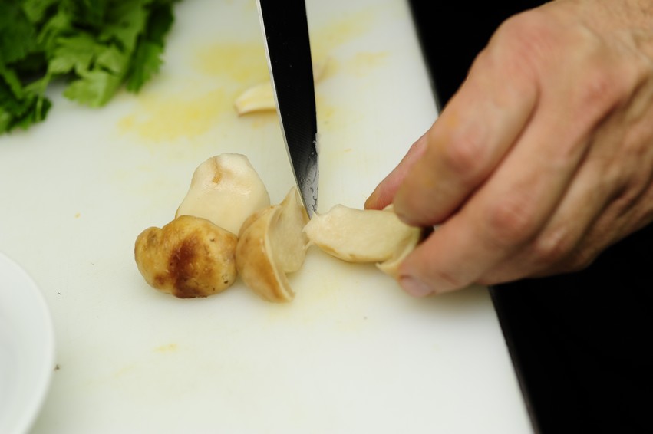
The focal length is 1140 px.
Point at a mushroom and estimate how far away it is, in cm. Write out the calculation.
Position in the image: (364, 236)
Edges: (305, 227), (416, 244)
Span in pixels = sqrt((416 - 305)**2 + (244 - 227)**2) = 112 px
Physical span ~ 4.8 cm
Distance = focal length * physical span / span in pixels = 1140 * 4.8 / 112 = 48.9 cm
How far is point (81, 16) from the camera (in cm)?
63.8
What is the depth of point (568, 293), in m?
0.609
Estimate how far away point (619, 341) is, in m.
0.590
